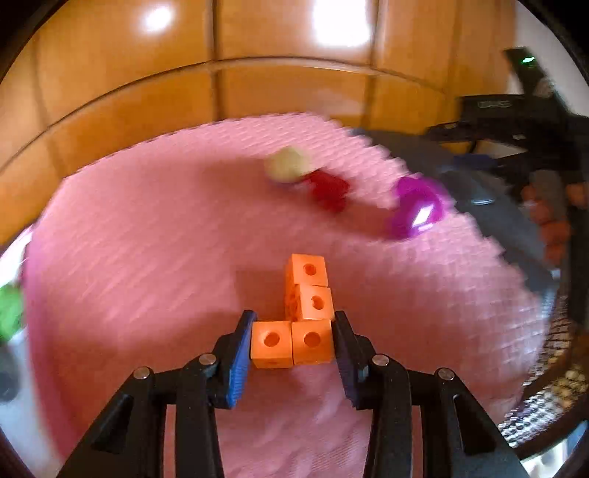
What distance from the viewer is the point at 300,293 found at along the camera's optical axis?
4.58 inches

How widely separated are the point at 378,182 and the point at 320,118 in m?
0.275

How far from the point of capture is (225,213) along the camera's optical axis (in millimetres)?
196

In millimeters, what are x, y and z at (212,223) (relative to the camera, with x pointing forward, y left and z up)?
(187, 70, 29)

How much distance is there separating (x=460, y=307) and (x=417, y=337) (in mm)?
55

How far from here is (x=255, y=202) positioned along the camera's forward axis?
208 mm

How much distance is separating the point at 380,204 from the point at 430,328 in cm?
13.5

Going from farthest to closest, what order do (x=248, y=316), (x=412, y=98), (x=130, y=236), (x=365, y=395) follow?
(x=412, y=98) > (x=130, y=236) > (x=248, y=316) > (x=365, y=395)

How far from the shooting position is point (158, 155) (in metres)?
0.285

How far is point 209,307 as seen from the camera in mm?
136

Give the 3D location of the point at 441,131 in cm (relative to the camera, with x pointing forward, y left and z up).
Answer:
(14.3, -12.9, 10.9)

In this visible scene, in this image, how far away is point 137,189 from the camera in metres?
0.223

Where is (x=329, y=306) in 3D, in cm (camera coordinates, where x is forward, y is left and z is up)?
(11.6, -1.9, -2.6)

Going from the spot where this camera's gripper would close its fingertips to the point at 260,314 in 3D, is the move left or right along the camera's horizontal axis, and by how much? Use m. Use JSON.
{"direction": "left", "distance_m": 0.020}

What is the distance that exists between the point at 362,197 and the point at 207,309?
0.182 metres

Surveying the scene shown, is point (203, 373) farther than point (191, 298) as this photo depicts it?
No

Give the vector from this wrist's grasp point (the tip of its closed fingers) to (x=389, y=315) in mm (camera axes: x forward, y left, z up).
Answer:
(7, -64, -4)

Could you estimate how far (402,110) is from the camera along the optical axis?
52.0 centimetres

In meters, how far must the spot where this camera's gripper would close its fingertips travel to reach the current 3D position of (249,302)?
0.030

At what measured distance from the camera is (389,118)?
531 millimetres

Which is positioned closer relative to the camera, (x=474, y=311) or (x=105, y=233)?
(x=474, y=311)

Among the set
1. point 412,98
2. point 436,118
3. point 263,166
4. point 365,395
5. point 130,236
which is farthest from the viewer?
point 436,118

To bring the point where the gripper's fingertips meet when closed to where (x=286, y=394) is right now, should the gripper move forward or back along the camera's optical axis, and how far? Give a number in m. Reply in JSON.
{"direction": "back", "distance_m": 0.026}

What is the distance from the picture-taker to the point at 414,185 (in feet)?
0.535

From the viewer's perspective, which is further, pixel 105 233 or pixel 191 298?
pixel 105 233

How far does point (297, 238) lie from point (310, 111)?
423mm

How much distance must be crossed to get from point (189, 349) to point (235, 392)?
6.4 cm
